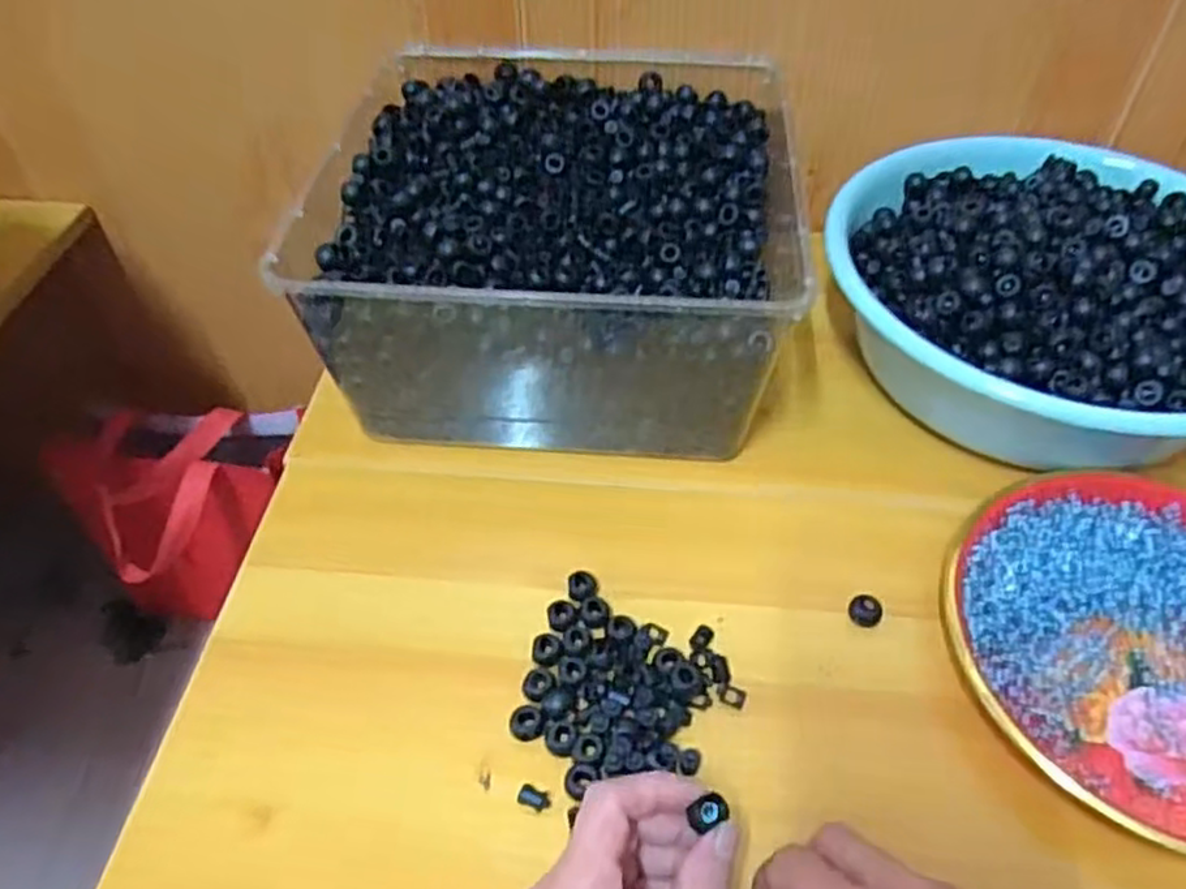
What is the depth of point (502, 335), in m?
0.533
